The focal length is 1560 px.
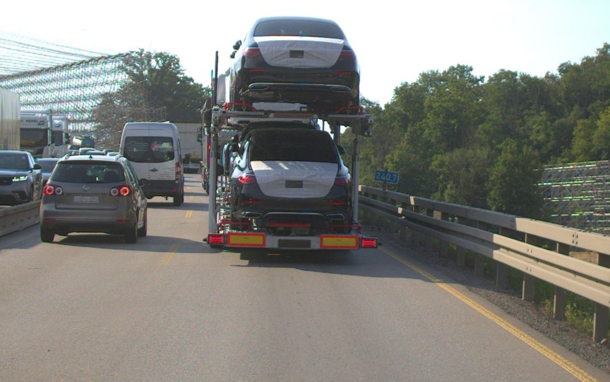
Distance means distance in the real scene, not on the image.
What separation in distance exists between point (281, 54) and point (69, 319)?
28.2ft

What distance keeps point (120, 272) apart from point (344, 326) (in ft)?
21.3

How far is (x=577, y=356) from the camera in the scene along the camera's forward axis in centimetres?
1243

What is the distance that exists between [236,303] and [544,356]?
499 centimetres

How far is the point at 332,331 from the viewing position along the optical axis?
1391cm

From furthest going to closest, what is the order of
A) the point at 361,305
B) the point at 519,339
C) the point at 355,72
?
the point at 355,72 → the point at 361,305 → the point at 519,339

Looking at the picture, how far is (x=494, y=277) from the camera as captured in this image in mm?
21963

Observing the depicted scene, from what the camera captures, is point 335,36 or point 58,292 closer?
point 58,292

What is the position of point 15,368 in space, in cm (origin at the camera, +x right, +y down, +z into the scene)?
(-210, 127, 1131)

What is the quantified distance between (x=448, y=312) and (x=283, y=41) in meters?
7.67

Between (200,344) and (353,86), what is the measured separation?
10.2 meters

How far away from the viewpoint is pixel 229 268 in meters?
22.1

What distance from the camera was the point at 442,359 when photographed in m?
12.1

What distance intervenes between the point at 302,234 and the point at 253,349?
1193 cm

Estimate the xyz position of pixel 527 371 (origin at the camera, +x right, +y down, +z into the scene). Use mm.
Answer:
(1631, 1314, 11442)

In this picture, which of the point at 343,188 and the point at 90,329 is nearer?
the point at 90,329

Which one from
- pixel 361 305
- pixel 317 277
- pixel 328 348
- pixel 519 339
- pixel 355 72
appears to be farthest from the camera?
pixel 355 72

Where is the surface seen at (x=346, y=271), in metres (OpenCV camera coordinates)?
(0.58, 1.10, 21.59)

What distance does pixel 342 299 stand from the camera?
1727 cm

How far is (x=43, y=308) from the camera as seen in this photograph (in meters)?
15.6

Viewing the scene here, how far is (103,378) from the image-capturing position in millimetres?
10759

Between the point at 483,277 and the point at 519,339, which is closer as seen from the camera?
the point at 519,339

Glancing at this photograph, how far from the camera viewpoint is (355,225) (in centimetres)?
2307
